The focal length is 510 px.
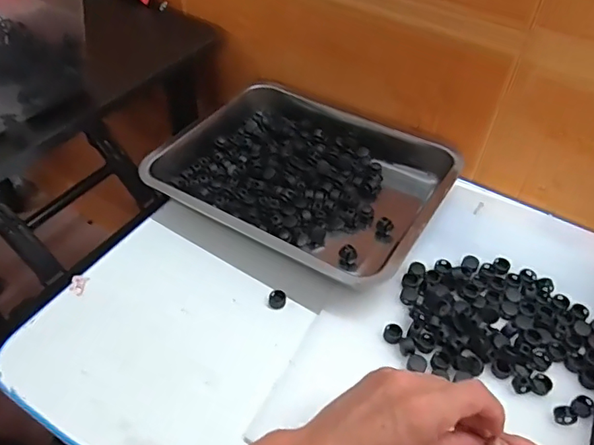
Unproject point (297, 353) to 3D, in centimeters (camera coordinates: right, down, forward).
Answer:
(0.0, 12.1, 47.4)

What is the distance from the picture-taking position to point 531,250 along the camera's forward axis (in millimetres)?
549

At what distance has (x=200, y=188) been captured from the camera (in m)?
0.601

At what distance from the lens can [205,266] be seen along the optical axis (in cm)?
54.7

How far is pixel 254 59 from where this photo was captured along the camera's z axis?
723mm

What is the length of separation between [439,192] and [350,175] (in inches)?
4.42

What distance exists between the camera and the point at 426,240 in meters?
0.549

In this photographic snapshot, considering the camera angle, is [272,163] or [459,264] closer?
[459,264]

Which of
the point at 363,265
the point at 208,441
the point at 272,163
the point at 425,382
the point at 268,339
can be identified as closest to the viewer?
the point at 425,382

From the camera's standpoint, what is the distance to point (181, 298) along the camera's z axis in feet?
1.717

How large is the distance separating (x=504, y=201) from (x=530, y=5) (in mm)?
221

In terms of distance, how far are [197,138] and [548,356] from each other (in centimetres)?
46.9

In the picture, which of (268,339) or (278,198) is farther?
(278,198)

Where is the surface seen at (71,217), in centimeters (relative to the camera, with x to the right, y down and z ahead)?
(-62.5, -1.5, 143.7)

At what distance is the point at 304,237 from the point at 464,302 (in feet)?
0.578

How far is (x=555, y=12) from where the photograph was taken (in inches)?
18.90

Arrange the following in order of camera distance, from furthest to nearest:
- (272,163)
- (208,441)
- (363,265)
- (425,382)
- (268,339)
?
(272,163)
(363,265)
(268,339)
(208,441)
(425,382)

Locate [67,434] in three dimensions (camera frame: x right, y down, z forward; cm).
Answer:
(-18.8, 17.4, 42.6)

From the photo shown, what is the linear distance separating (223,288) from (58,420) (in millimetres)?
184

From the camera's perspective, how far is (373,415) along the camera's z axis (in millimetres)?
328

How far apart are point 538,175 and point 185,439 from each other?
46.5 cm

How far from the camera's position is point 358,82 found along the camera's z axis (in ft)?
2.218
